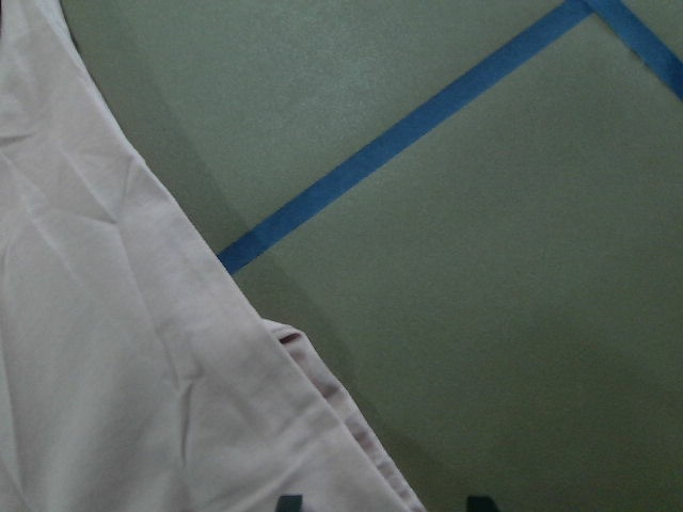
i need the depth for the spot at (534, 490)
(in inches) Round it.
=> About 6 inches.
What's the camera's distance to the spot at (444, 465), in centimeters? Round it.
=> 16 centimeters from the camera.
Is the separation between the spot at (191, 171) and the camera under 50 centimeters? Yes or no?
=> Yes.
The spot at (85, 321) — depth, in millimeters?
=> It's roughly 180 millimeters from the lens.
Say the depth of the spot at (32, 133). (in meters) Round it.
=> Estimated at 0.20 meters.
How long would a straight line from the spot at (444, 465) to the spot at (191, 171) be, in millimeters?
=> Around 140 millimeters, point to point.
